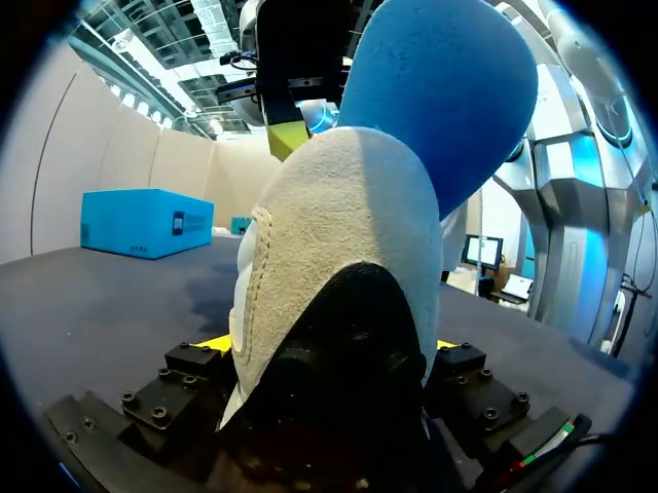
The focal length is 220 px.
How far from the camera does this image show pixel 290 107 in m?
0.109

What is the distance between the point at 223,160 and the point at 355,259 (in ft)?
9.562

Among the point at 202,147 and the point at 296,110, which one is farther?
the point at 202,147

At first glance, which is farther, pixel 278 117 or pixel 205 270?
pixel 205 270

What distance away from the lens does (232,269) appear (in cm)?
37.5

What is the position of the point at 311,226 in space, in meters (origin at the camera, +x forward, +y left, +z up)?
(0.060, 0.005, 0.007)

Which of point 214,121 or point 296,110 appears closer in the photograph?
point 296,110

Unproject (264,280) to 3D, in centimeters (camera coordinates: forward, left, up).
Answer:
(6.2, 1.8, -0.9)

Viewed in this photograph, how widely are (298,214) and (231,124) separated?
5.813m

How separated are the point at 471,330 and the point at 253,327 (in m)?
0.243

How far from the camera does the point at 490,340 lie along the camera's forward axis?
0.169 meters

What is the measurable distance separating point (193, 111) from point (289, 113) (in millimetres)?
6039

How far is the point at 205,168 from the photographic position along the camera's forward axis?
234.6cm

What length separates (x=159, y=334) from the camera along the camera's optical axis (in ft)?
0.402

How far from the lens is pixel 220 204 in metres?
2.422

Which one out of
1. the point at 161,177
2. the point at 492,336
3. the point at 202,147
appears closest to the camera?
the point at 492,336

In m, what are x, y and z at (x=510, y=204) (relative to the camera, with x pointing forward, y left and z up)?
(2.131, -2.492, 0.636)

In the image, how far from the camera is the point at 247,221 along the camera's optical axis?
1.922 m

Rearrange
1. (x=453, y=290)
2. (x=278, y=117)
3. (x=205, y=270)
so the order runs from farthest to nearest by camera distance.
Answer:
(x=453, y=290) → (x=205, y=270) → (x=278, y=117)

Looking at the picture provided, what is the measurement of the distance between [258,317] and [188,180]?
2.872 metres

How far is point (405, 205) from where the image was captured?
0.061m

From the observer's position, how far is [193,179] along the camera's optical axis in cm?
225.2

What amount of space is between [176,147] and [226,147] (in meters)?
0.682
